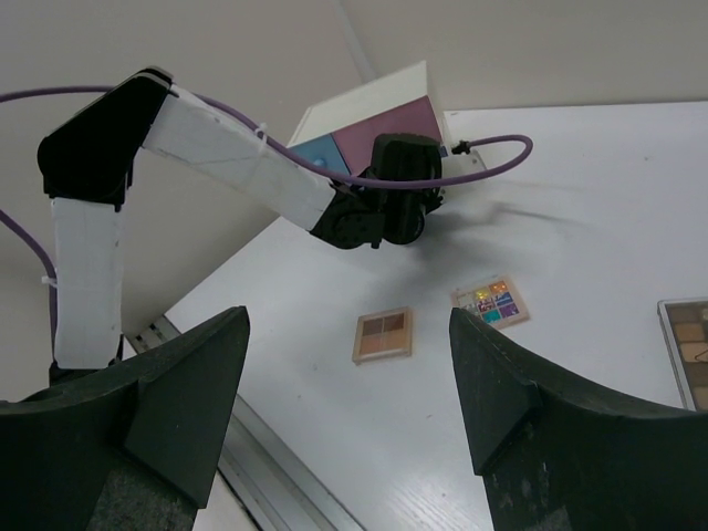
[request] dist the point at (405, 332) to the point at (188, 58) (centimetres)?
[reply] 63.0 centimeters
[request] What's the distance to the point at (401, 357) from the camera position (centimetres)?
[reply] 47.7 centimeters
[request] Tell me if the point at (405, 63) is farther away than the point at (662, 402).
[reply] yes
[request] quick check: the point at (120, 230) or the point at (188, 58) closer to cam?
[reply] the point at (120, 230)
[request] Please report the distance between the lens and the point at (194, 63). Give it in centimetres.
[reply] 77.2 centimeters
[request] What depth does the camera see the point at (405, 332) at (centimetres)?
[reply] 49.6 centimeters
[request] Between the point at (120, 230) and the point at (662, 402), how far is it (centimetres)?
[reply] 48.4 centimeters
[request] Compute the norm of the vector from the point at (194, 63) to the point at (401, 357). Give it in centimetres.
[reply] 64.7 centimeters
